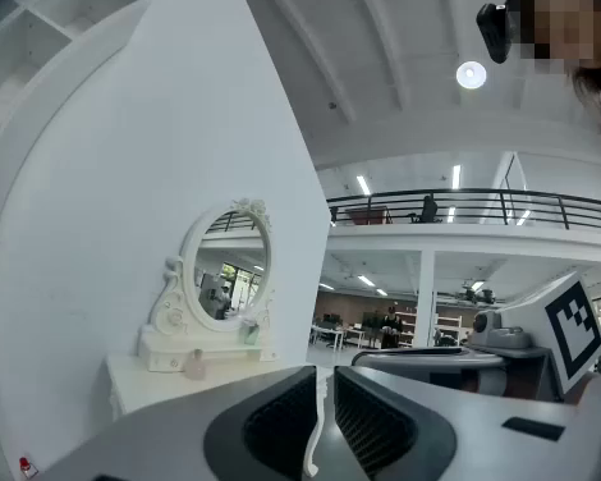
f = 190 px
- How far away does the spot at (439, 216) sit from the point where this was shot (meters)?
= 3.24
- depth from camera for the spot at (255, 214)
(Unit: meters)
= 1.06
- the depth at the spot at (376, 225) (meters)?
= 3.44
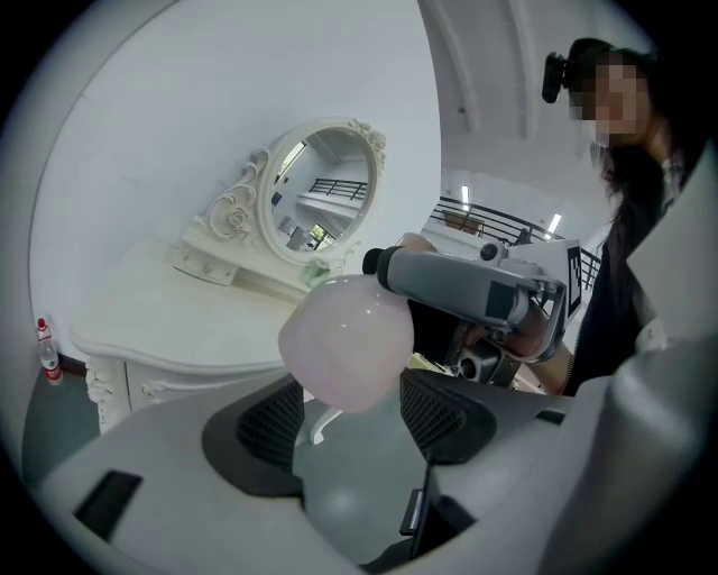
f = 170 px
- How far away does the spot at (222, 291) sit from the point where this was shot (meters)?
= 0.41
- depth from camera for the spot at (371, 327)
(Unit: meters)
= 0.08
- the depth at the spot at (392, 130) (meters)?
= 0.67
